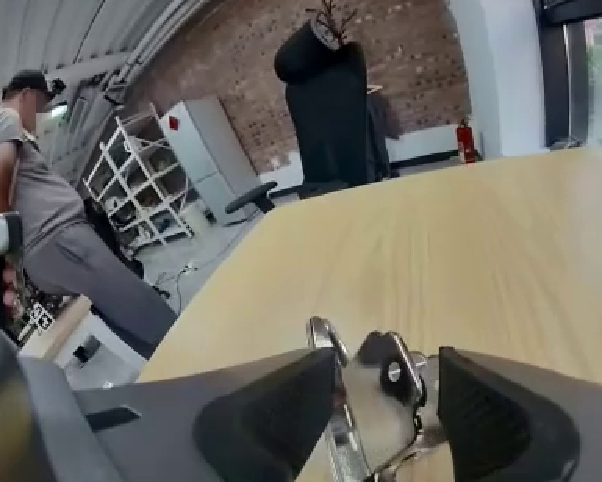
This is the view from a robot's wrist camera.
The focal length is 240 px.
depth at the spot at pixel (x=515, y=213)	6 inches
distance from camera to the spot at pixel (x=336, y=69)	24 inches
proximity winner the spot at pixel (x=530, y=207) vs the spot at pixel (x=240, y=229)	the spot at pixel (x=530, y=207)
the spot at pixel (x=266, y=69) camera depth	89 inches
which nearer the spot at pixel (x=454, y=208) or the spot at pixel (x=185, y=194)	the spot at pixel (x=454, y=208)
the spot at pixel (x=266, y=69) to the spot at pixel (x=336, y=69) dist	85 inches
